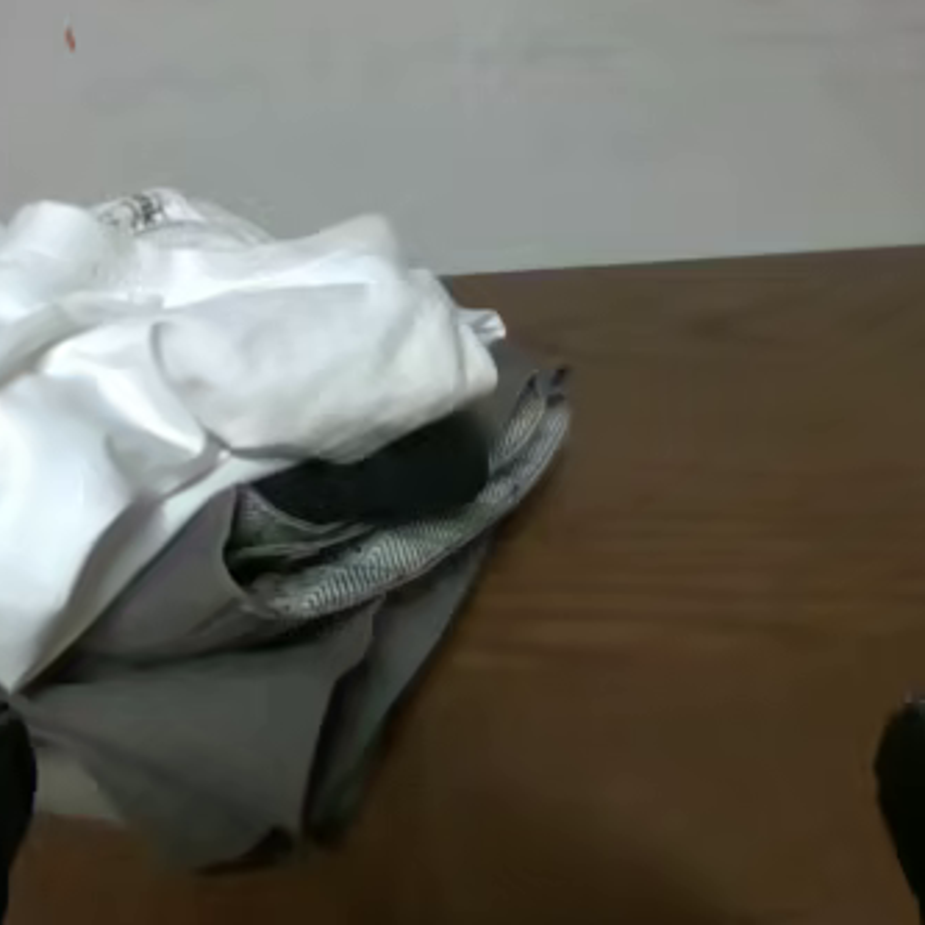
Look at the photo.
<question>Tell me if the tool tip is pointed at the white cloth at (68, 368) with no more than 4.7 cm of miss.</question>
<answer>no</answer>
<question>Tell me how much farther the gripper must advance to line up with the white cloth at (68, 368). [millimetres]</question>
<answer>152</answer>
